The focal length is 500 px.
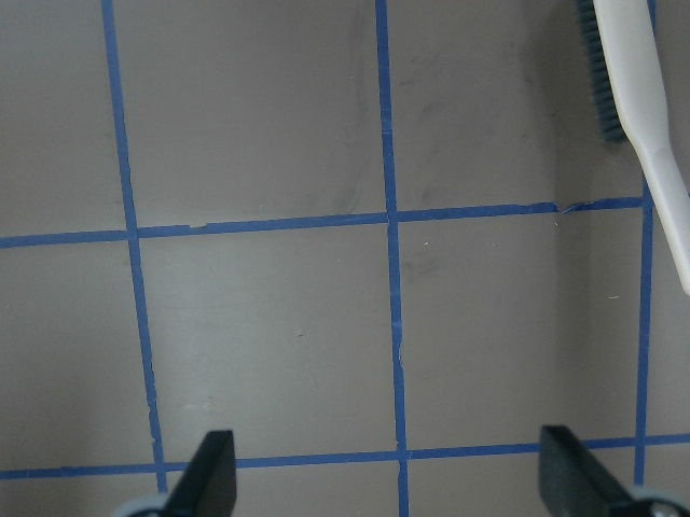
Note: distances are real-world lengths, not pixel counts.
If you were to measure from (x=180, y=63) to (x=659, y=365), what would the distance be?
0.531 meters

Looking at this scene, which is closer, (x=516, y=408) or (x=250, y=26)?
(x=250, y=26)

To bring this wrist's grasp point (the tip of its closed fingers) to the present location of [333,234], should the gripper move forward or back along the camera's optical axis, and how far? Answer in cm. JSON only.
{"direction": "forward", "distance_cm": 30.7}

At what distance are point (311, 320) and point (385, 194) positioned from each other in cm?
13.9

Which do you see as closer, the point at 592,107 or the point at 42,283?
the point at 592,107

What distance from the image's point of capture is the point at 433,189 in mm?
460

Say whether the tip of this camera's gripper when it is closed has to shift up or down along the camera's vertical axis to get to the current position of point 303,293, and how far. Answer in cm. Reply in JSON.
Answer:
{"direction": "up", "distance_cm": 2.6}

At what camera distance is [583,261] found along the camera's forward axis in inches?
18.41

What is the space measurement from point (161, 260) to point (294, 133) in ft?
0.570

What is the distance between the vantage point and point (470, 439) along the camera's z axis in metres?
0.497

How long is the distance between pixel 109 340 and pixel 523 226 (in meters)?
0.410

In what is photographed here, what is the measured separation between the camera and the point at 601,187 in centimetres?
45.7

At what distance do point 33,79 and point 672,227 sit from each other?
55.6cm

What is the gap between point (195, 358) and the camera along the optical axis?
48.8cm

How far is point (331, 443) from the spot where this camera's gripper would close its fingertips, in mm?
362

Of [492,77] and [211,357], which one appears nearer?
[492,77]

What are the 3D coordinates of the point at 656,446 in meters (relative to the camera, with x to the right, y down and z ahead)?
(0.308, 0.186, 0.496)

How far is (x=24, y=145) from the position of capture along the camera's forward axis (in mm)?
458

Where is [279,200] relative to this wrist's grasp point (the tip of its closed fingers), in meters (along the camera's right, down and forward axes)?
(-0.074, -0.113, 0.303)

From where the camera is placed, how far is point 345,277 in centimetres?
47.4

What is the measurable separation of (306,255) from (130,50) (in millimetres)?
241

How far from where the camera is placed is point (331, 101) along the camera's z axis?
45.0cm

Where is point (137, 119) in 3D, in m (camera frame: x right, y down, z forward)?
(-0.190, -0.128, 0.453)

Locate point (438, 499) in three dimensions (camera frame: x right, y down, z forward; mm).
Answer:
(93, 243, 508)

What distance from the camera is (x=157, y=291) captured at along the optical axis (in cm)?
47.8
